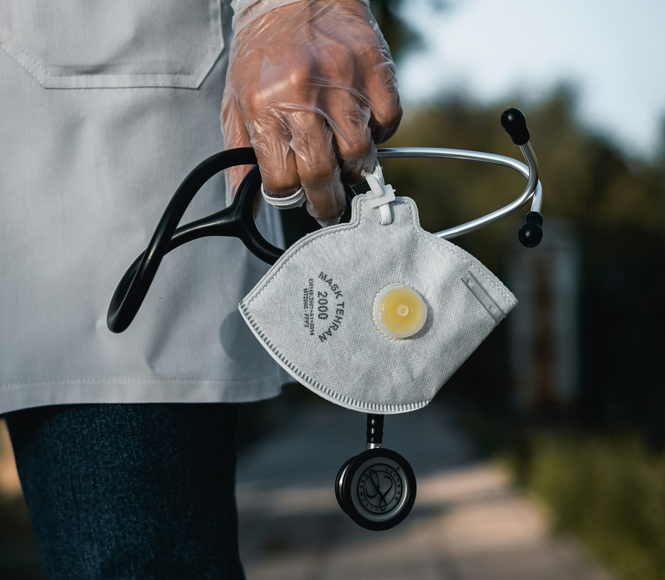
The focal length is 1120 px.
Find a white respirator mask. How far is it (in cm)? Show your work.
Location: (374, 306)
Opposite edges: (244, 318), (512, 294)
Apparent span = √((512 - 244)² + (318 - 294)²) = 269 px
Real span ≈ 14.9 cm
Depth = focal length × real span / apparent span = 1120 × 14.9 / 269 = 62.0 cm
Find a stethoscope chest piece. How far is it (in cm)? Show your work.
Location: (375, 484)
Opposite edges: (374, 415), (377, 530)
Apparent span = √((377 - 374)² + (530 - 415)²) = 115 px
Real span ≈ 6.5 cm
Depth = focal length × real span / apparent span = 1120 × 6.5 / 115 = 63.3 cm
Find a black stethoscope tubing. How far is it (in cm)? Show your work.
Location: (194, 231)
Opposite edges: (106, 314), (260, 173)
Apparent span = √((260 - 106)² + (314 - 173)²) = 209 px
Real span ≈ 11.5 cm
Depth = focal length × real span / apparent span = 1120 × 11.5 / 209 = 61.6 cm
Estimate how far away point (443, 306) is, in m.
0.63
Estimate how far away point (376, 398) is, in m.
0.63
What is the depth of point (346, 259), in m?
0.62
